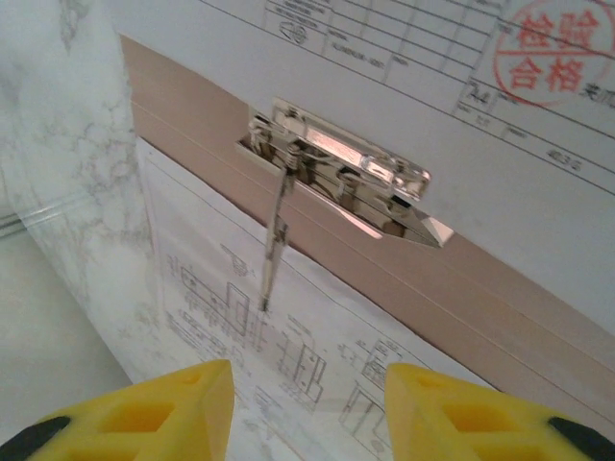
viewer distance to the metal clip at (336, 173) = 6.0 inches
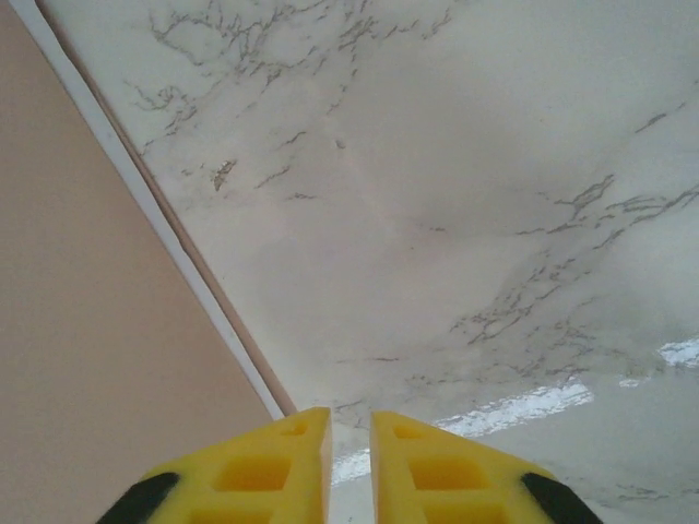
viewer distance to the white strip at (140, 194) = 7.1 inches
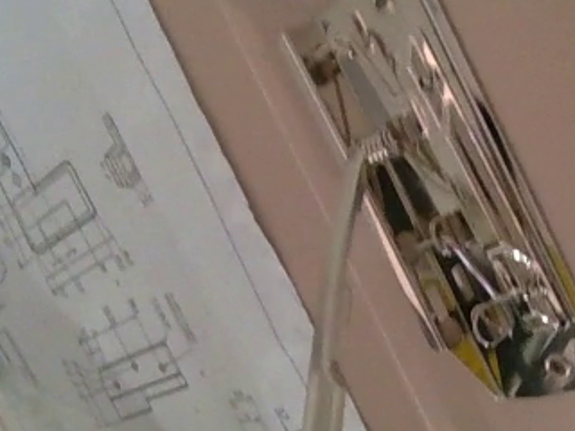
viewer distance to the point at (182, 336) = 9.3 inches
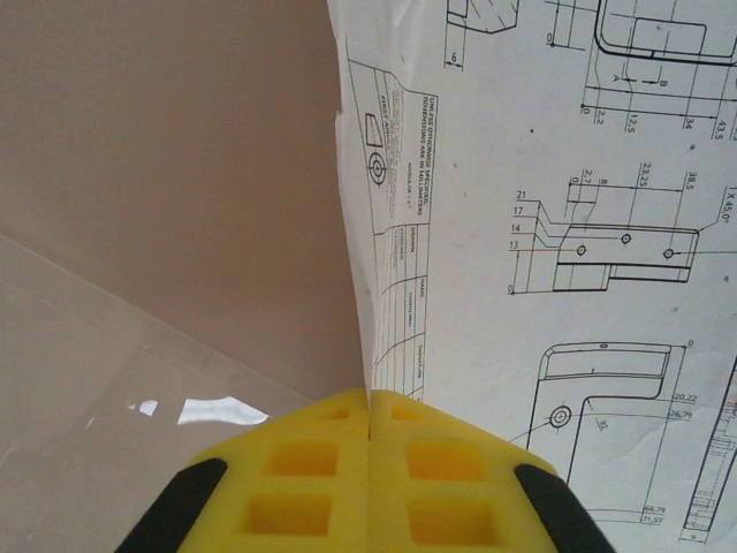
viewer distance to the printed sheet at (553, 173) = 5.1 inches
